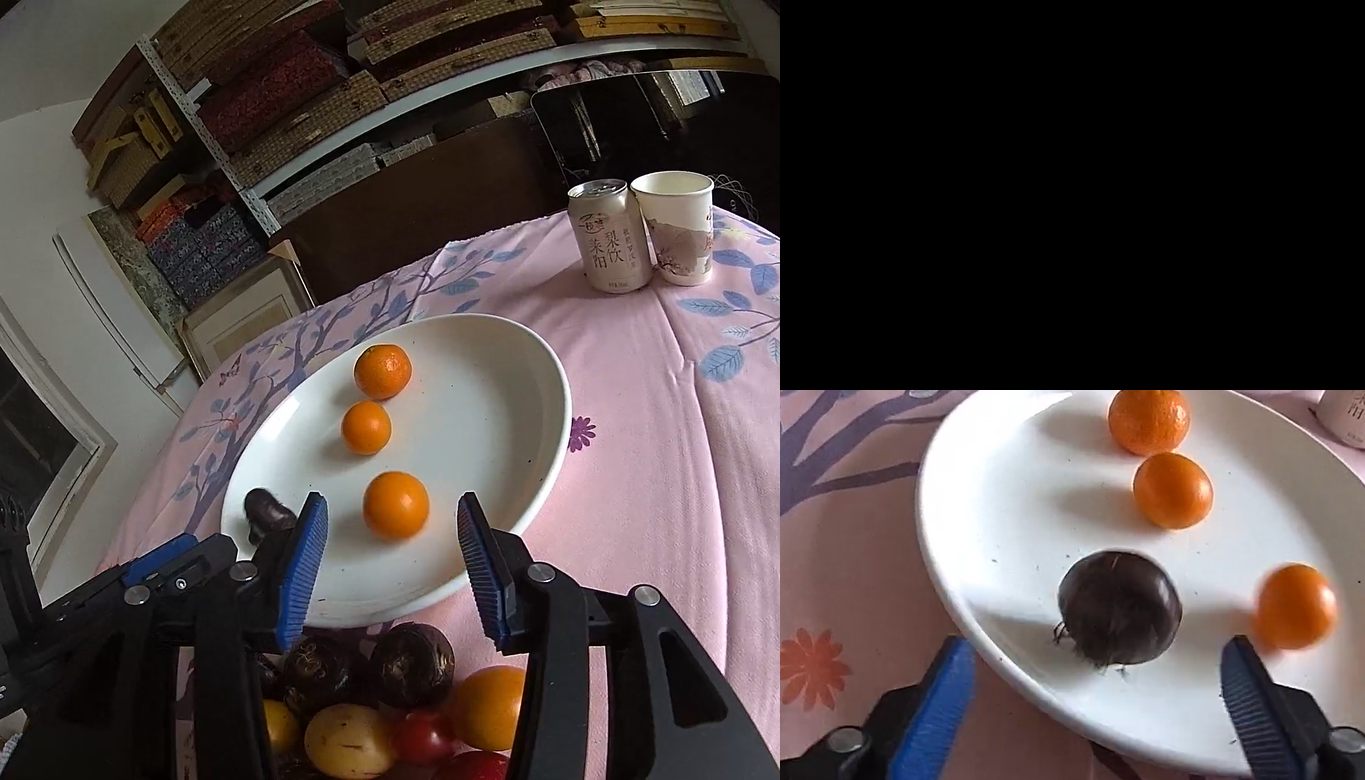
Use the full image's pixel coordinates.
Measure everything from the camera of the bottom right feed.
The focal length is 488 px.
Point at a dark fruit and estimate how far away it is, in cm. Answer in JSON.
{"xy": [1120, 608], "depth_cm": 16.4}
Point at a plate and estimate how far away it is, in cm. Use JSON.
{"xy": [1014, 448], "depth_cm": 25.1}
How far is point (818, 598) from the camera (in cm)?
17.5
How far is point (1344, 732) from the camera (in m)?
0.07
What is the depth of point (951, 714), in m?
0.10
